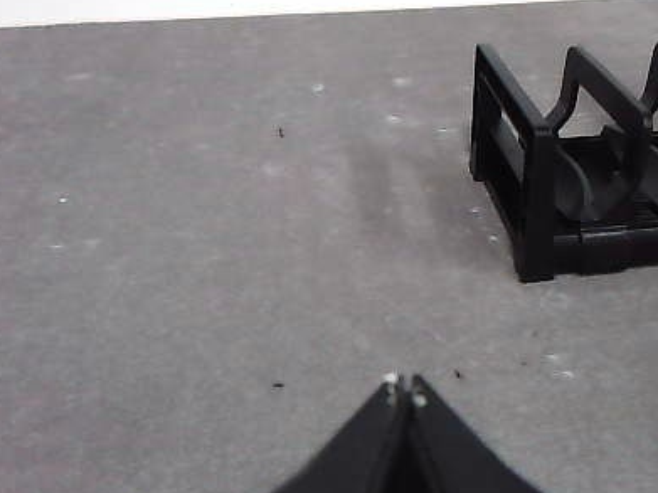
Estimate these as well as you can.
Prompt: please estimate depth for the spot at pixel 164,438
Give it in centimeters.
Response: Around 28.9 centimeters.

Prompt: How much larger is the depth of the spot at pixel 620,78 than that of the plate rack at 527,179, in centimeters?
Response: Around 24.1 centimeters.

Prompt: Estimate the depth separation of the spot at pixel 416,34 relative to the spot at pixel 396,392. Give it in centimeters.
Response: Around 55.9 centimeters.

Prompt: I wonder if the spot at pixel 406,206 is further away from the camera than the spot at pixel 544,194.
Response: Yes.

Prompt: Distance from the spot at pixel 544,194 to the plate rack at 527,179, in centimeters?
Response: Around 1.1 centimeters.

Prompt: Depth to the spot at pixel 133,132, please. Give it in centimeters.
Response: Around 52.7 centimeters.

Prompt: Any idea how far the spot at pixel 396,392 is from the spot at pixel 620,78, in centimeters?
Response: Around 52.2 centimeters.

